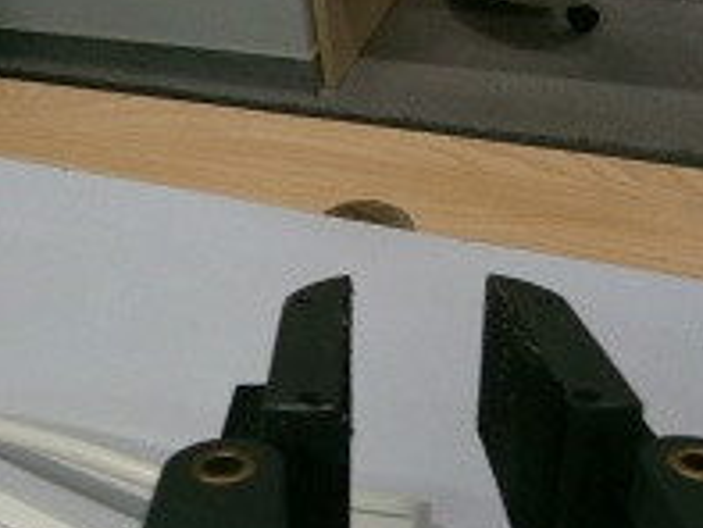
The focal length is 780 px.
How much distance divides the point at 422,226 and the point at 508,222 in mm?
39

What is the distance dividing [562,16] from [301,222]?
1.569 m

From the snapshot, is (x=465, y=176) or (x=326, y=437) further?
(x=465, y=176)

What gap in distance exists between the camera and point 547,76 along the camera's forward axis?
1.561 meters

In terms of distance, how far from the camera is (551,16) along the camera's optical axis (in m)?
1.735

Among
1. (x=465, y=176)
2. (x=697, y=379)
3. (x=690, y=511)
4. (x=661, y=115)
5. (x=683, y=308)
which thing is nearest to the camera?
(x=690, y=511)

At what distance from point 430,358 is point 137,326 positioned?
11.4 cm

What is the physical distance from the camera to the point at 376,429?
0.255 m

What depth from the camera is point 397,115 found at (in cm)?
150.4

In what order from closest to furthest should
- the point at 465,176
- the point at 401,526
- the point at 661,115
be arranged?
the point at 401,526 < the point at 465,176 < the point at 661,115

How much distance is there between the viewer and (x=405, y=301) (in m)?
0.296

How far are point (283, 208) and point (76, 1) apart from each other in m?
1.421

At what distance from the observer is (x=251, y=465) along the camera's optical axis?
0.070 m

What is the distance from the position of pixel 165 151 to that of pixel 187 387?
18.4 centimetres

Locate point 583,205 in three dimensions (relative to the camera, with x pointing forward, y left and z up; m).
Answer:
(0.358, -0.107, 0.027)

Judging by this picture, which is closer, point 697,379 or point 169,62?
point 697,379

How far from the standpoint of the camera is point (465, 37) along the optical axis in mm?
1701

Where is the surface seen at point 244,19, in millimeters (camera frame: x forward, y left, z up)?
(1487, 203, 462)

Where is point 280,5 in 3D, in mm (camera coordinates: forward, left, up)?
(1447, 131, 476)

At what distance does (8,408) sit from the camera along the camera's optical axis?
0.276 metres

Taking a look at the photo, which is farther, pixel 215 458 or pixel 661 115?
pixel 661 115

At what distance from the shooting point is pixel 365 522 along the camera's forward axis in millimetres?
195

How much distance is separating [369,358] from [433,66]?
1433mm
